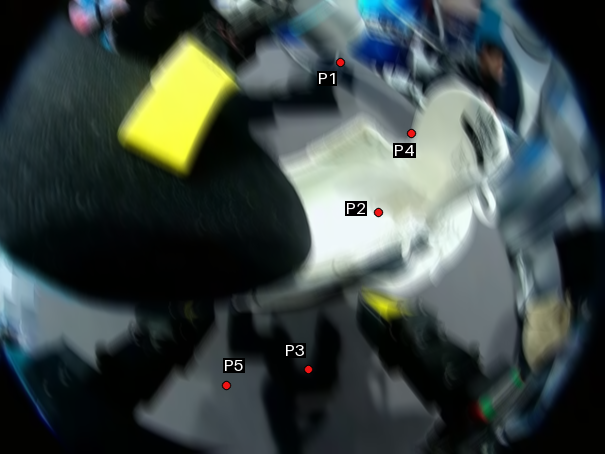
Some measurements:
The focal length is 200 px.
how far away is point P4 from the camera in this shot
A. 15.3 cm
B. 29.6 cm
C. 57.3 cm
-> B.
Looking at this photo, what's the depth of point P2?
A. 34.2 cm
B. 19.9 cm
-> B.
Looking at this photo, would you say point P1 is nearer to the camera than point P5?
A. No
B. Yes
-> A.
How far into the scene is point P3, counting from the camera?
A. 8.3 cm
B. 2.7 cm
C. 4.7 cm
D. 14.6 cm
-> D.
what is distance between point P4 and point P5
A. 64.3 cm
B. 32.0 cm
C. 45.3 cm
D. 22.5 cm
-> C.
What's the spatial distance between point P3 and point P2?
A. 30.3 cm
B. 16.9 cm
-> B.
